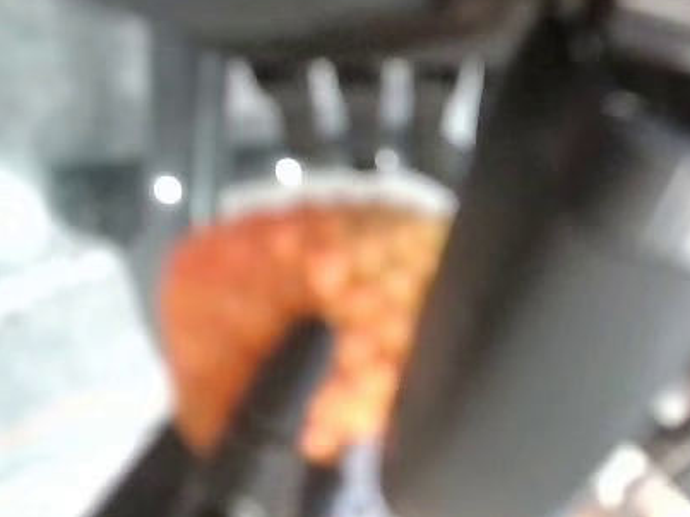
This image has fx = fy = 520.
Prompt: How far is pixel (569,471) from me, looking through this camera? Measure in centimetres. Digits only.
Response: 7.0

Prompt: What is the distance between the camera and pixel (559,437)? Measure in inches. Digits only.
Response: 2.6

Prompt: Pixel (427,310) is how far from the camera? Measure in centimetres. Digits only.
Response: 7.4

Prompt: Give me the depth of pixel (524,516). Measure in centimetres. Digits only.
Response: 8.0

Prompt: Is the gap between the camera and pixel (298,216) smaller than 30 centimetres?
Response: yes

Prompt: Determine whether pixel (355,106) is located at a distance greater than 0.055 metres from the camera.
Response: yes

